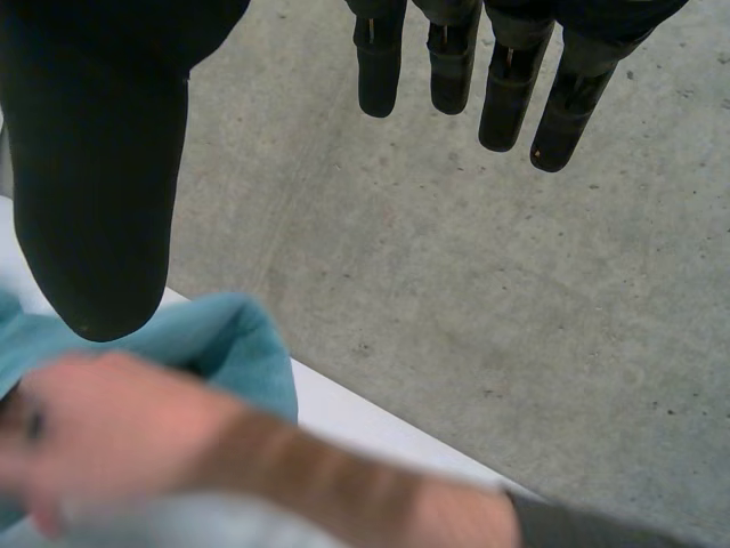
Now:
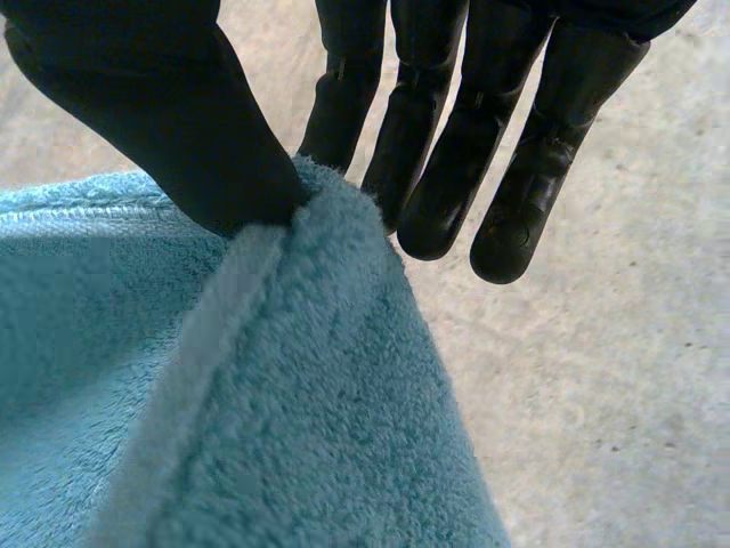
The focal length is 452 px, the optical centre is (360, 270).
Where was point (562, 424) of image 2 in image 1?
[620, 383]
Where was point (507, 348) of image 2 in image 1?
[574, 305]
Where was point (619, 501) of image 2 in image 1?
[666, 461]
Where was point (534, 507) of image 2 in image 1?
[578, 454]
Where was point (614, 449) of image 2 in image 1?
[669, 412]
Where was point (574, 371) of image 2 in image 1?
[641, 334]
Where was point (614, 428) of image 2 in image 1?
[674, 393]
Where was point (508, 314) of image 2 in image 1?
[580, 270]
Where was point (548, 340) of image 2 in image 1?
[618, 301]
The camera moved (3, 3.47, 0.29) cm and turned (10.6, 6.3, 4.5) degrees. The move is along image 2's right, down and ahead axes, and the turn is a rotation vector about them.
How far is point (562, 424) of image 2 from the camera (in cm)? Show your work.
In image 1: (620, 383)
Lens distortion: small
Without the rotation = (620, 383) rotated by (-10.6, -6.3, -4.5) degrees = (582, 448)
Parallax in y = 448 − 424 = 24 px
Pixels from centre = 448 − 270 = 178 px
Depth = (focal length × move down − pixels from centre × move ahead) / parallax = (452 × 3.47 − 178 × 0.29) / 24 = (1568.44 − 51.62) / 24 = 1516.82 / 24 = 63.2 cm
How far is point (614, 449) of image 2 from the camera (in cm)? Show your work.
In image 1: (669, 412)
Lens distortion: small
Without the rotation = (669, 412) rotated by (-10.6, -6.3, -4.5) degrees = (633, 473)
Parallax in y = 473 − 449 = 24 px
Pixels from centre = 473 − 270 = 203 px
Depth = (focal length × move down − pixels from centre × move ahead) / parallax = (452 × 3.47 − 203 × 0.29) / 24 = (1568.44 − 58.87) / 24 = 1509.57 / 24 = 62.9 cm
